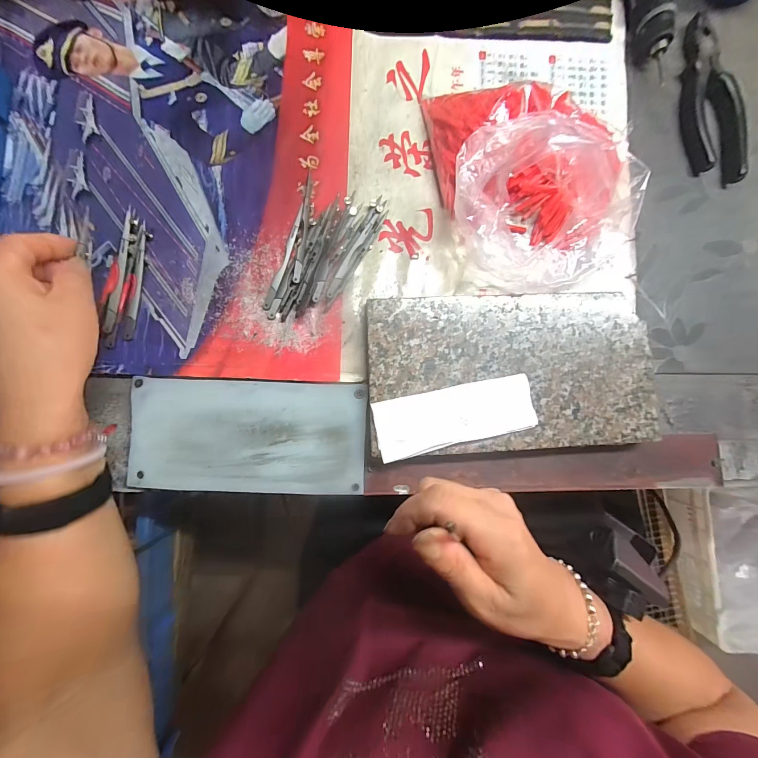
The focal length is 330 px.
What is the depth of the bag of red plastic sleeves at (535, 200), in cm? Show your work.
Edge pixels: (435, 179), (648, 179)
Real span across the view ≈ 18.3 cm
Span in pixels = 648 - 435 = 213 px
Depth = focal length * real span / span in pixels = 330 * 18.3 / 213 = 28.4 cm
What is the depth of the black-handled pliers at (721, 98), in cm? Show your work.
Edge pixels: (703, 11), (710, 170)
Real span across the view ≈ 15.5 cm
Span in pixels = sqrt((710 - 703)^2 + (170 - 11)^2) = 159 px
Depth = focal length * real span / span in pixels = 330 * 15.5 / 159 = 32.2 cm
